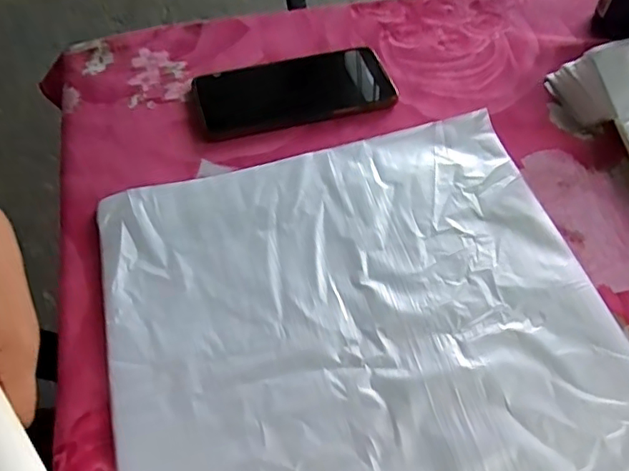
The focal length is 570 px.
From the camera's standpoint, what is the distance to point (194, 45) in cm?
51.9

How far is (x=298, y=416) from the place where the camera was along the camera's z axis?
1.050ft

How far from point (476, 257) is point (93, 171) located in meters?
0.29

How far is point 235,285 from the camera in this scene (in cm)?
37.1

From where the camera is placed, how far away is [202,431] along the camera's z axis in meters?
0.31

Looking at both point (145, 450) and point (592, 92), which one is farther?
point (592, 92)

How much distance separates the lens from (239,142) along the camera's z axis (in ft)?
1.47

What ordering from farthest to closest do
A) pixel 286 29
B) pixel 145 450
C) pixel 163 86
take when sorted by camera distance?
pixel 286 29 → pixel 163 86 → pixel 145 450

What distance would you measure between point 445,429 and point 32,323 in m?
0.24

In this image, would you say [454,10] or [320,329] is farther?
[454,10]

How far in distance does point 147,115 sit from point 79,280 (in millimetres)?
157

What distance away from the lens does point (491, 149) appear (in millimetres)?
435

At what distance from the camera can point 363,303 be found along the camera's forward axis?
0.36m

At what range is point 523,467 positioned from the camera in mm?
303

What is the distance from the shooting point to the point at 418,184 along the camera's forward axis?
1.367 feet

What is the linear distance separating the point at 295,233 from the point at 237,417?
0.13 m

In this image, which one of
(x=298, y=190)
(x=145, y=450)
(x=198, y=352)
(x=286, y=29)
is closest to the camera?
(x=145, y=450)

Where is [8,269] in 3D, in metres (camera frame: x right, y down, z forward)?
(-0.168, 0.019, 0.311)

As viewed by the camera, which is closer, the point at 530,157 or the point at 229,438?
the point at 229,438

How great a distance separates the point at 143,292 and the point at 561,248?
281 millimetres

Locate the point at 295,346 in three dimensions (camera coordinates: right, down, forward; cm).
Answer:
(-1.2, 6.8, 34.5)

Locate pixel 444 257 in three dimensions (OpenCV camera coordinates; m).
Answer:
(0.087, 0.015, 0.379)

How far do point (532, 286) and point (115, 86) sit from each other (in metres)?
0.38
